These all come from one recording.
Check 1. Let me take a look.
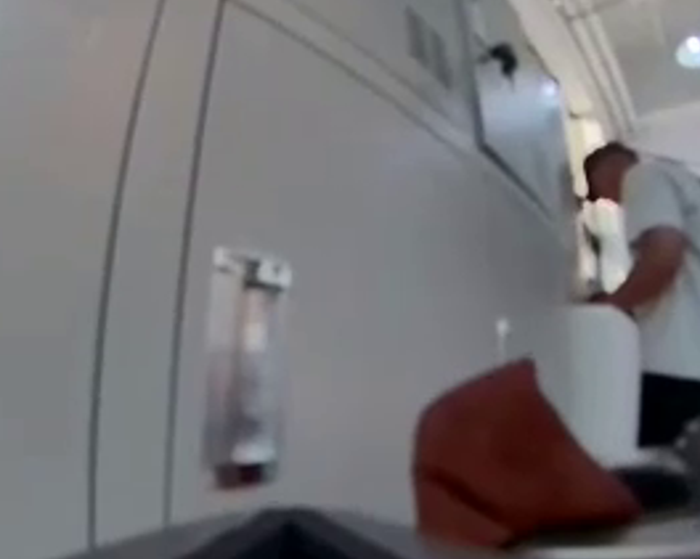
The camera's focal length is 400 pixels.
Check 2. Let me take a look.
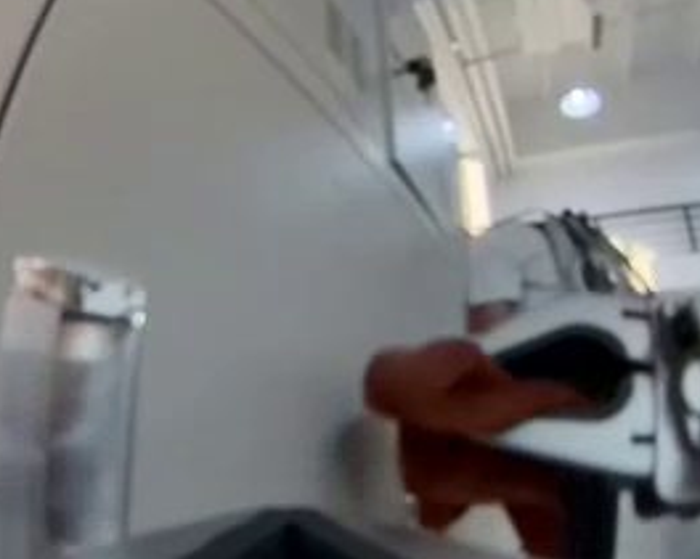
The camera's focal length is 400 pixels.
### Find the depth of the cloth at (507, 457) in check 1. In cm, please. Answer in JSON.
{"result_cm": 11.4}

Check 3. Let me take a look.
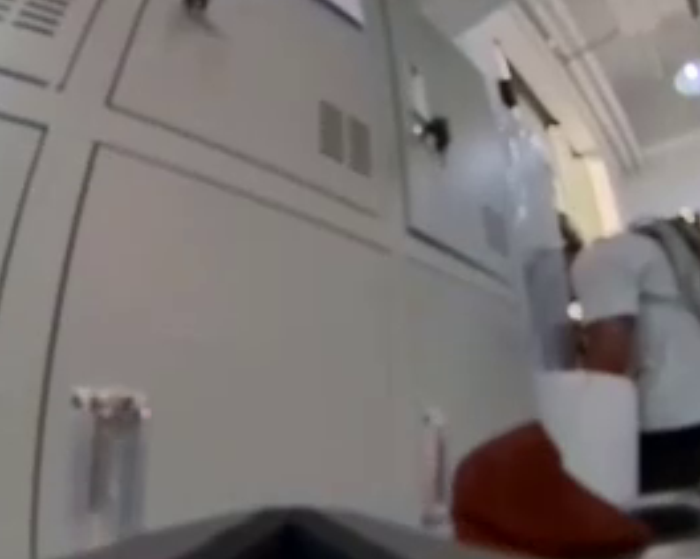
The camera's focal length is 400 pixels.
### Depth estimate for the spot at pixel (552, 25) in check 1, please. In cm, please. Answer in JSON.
{"result_cm": 415.6}

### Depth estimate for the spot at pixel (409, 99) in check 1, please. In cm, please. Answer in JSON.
{"result_cm": 31.5}

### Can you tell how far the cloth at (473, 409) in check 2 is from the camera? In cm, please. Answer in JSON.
{"result_cm": 16.0}

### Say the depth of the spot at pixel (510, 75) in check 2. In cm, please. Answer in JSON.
{"result_cm": 516.7}

